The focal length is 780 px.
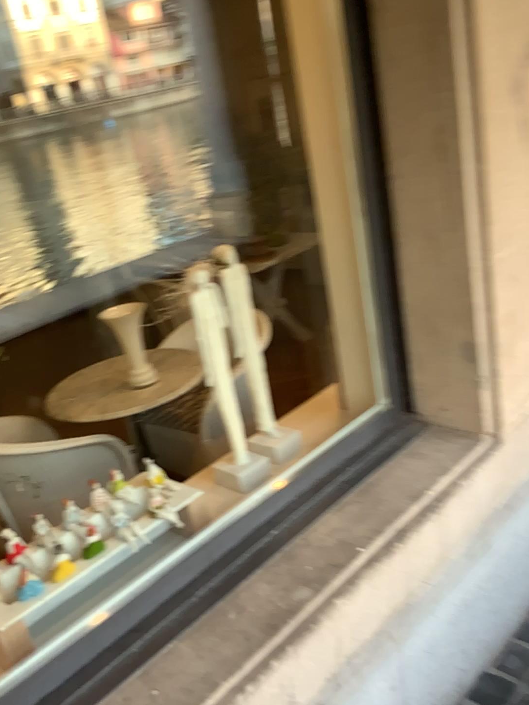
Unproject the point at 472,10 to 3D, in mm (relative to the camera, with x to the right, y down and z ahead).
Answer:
(386, -634, 1476)

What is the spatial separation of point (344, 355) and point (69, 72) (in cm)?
290

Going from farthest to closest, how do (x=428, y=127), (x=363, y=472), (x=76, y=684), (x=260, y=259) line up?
(x=260, y=259) > (x=363, y=472) > (x=428, y=127) > (x=76, y=684)

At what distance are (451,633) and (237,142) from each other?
326 centimetres

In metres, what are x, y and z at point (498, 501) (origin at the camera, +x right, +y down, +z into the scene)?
(0.53, 0.34, 1.74)

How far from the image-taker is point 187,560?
4.69 ft

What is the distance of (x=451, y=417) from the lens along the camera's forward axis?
5.89ft

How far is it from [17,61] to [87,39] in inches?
16.0

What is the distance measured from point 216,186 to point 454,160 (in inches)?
121

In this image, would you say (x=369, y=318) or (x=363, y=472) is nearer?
(x=363, y=472)

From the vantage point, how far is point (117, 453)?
2832mm

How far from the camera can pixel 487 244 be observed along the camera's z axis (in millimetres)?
1605

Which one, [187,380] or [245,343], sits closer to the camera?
[245,343]

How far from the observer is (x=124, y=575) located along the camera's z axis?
5.20ft

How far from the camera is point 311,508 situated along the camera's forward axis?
1.59 meters

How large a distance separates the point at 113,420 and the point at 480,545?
5.27 feet

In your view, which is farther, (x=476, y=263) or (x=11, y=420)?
(x=11, y=420)

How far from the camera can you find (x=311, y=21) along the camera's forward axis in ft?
5.66

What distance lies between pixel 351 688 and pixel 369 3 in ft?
4.30

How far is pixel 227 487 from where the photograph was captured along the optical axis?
6.06 feet

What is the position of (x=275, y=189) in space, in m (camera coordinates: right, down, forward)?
(0.06, -0.92, 4.43)

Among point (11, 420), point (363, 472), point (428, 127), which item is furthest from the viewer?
point (11, 420)

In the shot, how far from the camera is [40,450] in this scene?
2607 millimetres
